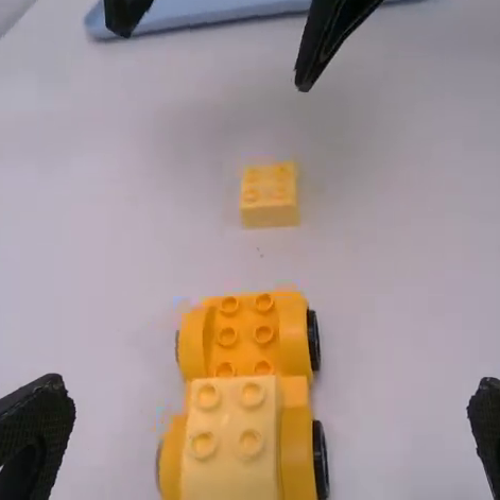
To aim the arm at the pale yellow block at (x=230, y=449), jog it 1 cm left and 5 cm down.
